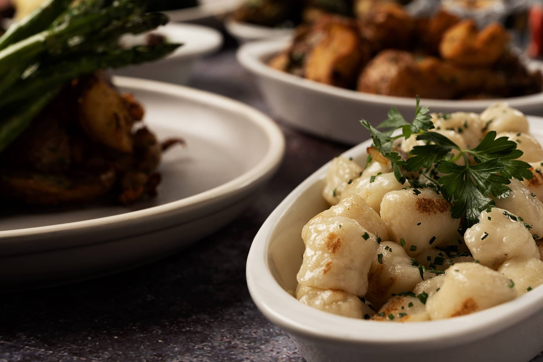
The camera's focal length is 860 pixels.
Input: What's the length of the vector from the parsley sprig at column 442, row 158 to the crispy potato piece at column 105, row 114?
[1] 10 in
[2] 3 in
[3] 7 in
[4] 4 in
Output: [3] 7 in
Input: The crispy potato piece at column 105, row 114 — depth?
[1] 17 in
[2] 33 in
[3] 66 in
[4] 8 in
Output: [1] 17 in
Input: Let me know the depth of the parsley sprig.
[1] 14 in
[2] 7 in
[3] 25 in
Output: [1] 14 in
